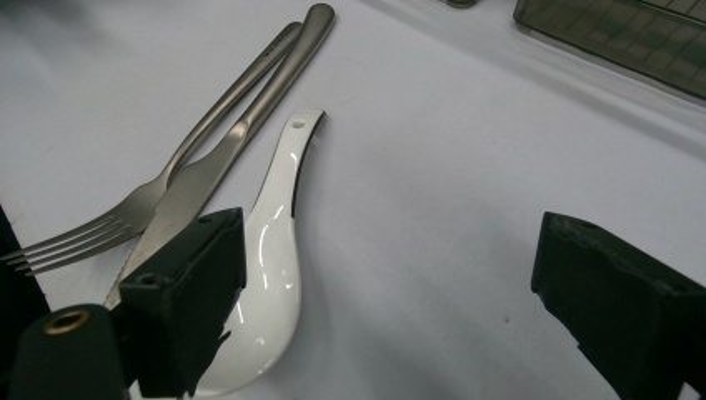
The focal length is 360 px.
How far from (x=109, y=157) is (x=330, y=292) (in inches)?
5.63

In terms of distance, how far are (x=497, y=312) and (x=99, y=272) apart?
161 millimetres

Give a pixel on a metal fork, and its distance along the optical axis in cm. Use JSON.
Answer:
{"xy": [140, 204], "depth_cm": 16.7}

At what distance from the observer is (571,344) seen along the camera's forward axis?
0.119 meters

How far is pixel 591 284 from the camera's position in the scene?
7.4cm

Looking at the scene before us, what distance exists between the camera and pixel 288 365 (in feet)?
0.411

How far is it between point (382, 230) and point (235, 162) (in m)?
0.082

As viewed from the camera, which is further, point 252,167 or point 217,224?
point 252,167

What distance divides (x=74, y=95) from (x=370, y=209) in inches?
8.08

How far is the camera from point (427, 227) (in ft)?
0.483

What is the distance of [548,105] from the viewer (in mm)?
173

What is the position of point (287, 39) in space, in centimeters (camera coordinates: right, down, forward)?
(-4.0, -9.8, 22.0)

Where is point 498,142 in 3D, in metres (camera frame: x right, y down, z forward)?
(0.067, -0.026, 0.165)

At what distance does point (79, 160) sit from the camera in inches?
7.55

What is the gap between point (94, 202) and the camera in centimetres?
17.5

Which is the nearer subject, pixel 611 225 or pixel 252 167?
pixel 611 225

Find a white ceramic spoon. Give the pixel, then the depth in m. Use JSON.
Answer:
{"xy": [272, 250], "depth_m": 0.140}

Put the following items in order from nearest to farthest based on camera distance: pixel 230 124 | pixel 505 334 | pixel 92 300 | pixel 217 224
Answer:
pixel 217 224 < pixel 505 334 < pixel 92 300 < pixel 230 124

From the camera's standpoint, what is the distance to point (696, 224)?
13.6cm
